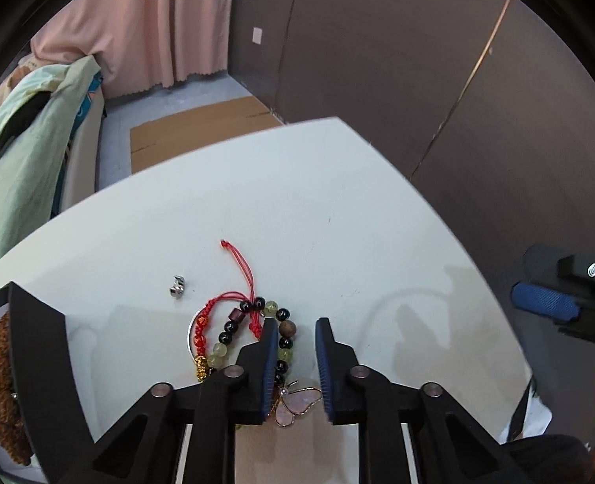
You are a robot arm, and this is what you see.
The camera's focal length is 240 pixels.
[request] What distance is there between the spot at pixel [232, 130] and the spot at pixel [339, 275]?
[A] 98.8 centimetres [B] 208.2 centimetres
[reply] [A] 98.8 centimetres
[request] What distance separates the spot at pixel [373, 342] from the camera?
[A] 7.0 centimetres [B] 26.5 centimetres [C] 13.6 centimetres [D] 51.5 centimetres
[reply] [C] 13.6 centimetres
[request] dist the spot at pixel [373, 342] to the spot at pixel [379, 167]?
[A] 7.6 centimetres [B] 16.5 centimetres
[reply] [B] 16.5 centimetres
